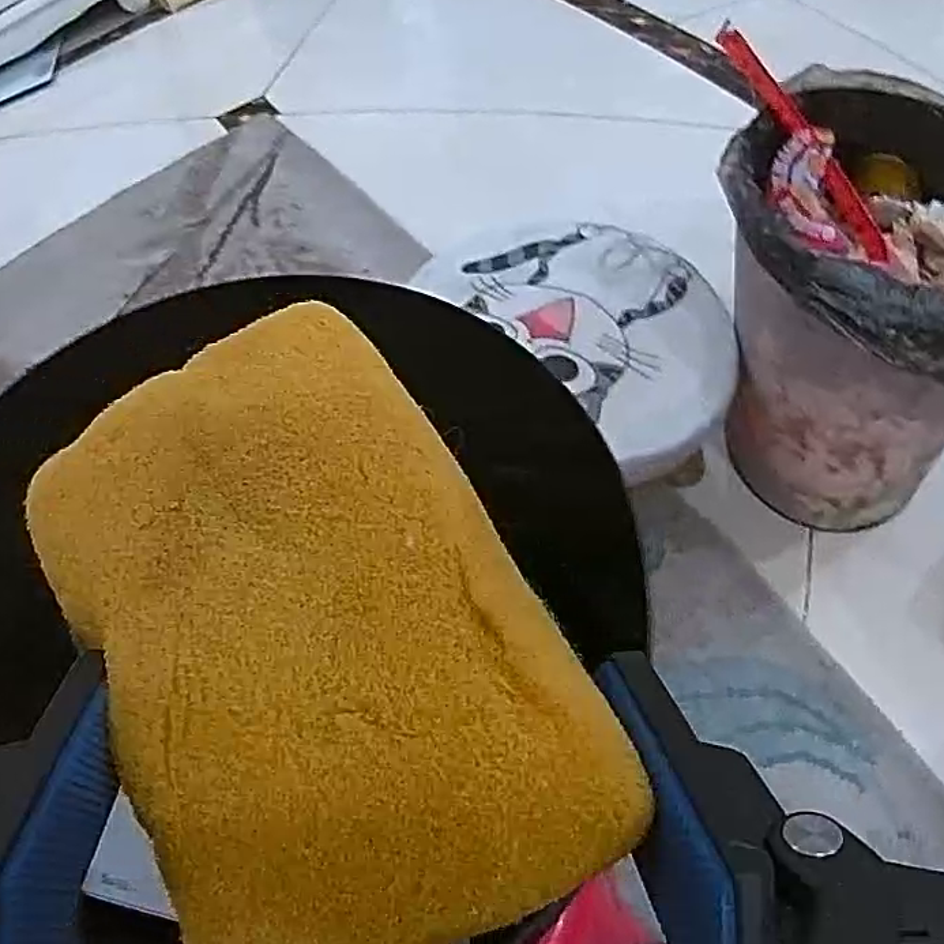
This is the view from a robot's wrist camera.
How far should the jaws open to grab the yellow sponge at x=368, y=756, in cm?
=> 5.7 centimeters
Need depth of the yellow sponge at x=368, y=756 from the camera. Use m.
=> 0.094 meters
